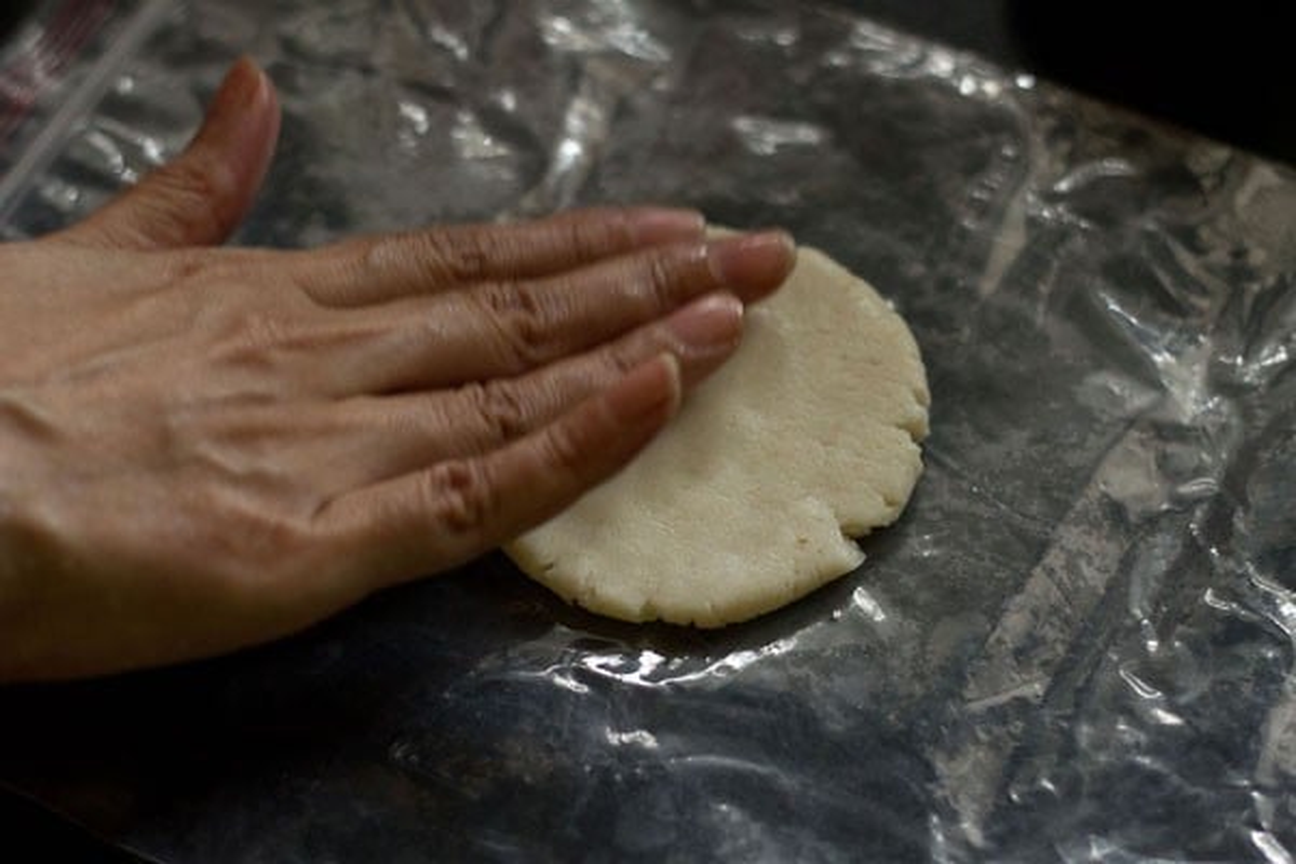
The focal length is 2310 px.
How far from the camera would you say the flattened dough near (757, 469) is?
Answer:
37.2 centimetres
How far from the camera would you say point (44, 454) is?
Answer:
33.1 centimetres
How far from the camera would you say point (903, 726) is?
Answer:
35.4 centimetres
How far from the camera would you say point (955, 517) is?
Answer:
37.6 centimetres
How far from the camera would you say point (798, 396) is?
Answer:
38.0 centimetres
